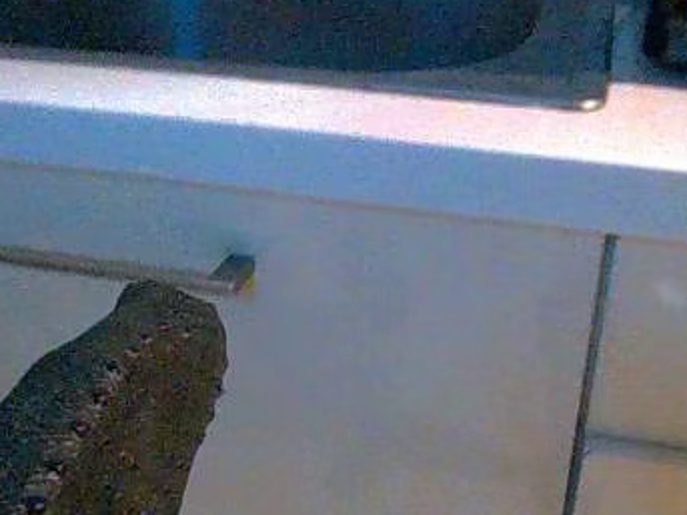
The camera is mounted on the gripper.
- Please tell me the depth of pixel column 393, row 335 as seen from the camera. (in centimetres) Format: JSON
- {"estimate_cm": 43}
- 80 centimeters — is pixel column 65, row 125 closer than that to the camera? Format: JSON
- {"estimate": true}
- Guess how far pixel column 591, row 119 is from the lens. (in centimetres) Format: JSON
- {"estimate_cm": 39}
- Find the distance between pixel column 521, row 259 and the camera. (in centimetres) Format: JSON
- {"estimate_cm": 38}
